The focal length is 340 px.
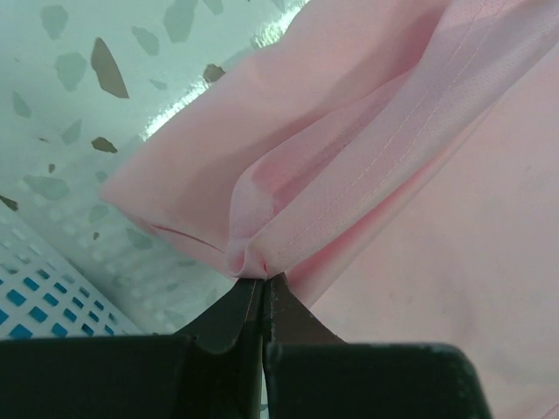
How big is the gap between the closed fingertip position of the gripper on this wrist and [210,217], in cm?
5.3

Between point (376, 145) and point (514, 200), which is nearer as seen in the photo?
point (376, 145)

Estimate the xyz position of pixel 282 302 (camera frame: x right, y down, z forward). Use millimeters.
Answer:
(-1, 25, 96)

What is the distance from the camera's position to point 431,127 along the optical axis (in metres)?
0.159

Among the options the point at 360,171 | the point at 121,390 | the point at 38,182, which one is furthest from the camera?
the point at 38,182

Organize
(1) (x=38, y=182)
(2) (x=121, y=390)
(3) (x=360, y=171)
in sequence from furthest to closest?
(1) (x=38, y=182) → (3) (x=360, y=171) → (2) (x=121, y=390)

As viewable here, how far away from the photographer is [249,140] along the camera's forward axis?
0.570 ft

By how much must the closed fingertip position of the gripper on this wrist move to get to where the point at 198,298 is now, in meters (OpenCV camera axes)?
(-0.045, 0.028, 0.060)

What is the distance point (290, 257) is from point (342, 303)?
0.089m

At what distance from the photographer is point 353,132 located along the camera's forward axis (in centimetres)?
16.7

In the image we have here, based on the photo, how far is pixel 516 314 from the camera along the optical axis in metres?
0.226

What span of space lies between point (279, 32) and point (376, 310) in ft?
0.560

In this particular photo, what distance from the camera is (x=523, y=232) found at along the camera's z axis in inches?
8.03

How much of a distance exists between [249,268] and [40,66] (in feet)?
0.458

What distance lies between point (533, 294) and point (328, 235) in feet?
0.534

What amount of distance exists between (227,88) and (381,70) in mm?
76

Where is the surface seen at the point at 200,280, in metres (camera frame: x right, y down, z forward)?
(-0.051, 0.041, 0.204)

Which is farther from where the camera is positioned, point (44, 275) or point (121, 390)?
point (44, 275)

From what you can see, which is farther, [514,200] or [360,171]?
[514,200]

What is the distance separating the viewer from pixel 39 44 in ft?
0.511

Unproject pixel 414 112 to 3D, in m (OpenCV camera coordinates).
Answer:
(0.060, -0.047, 0.158)

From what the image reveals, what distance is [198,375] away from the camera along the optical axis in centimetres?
4.2

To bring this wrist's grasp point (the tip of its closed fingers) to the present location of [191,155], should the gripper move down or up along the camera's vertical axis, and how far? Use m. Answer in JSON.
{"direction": "up", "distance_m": 0.054}

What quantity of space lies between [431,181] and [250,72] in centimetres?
11.3

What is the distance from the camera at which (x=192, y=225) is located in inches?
7.31

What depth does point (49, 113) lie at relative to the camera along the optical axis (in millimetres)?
166

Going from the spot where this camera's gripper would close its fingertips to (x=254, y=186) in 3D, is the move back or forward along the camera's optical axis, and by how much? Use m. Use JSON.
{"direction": "forward", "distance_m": 0.023}
